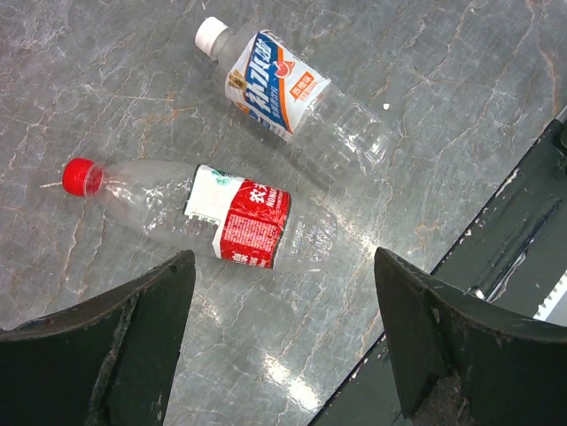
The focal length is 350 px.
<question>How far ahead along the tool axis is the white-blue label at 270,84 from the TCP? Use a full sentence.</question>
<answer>Along the gripper's pointing direction, the white-blue label at 270,84 lies ahead of the fingertips by 0.177 m.</answer>
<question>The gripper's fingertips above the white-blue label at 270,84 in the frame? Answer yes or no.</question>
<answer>No.</answer>
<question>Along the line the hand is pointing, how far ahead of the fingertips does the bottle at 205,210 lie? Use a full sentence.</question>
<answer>Along where the gripper points, the separation between its tips and the bottle at 205,210 is 0.102 m.</answer>
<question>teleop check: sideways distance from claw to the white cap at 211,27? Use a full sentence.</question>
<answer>Measured left/right from the fingertips, the white cap at 211,27 sits 0.064 m left.</answer>
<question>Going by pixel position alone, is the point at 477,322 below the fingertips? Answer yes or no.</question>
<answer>Yes.</answer>
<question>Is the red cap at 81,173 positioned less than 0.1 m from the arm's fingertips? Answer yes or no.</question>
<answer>no</answer>
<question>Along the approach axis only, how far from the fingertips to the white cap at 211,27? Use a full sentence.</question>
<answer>Projected onto the approach axis, the distance from the fingertips to the white cap at 211,27 comes to 0.233 m.</answer>
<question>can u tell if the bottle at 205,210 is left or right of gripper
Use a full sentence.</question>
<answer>With the gripper as reference, the bottle at 205,210 sits to the left.</answer>
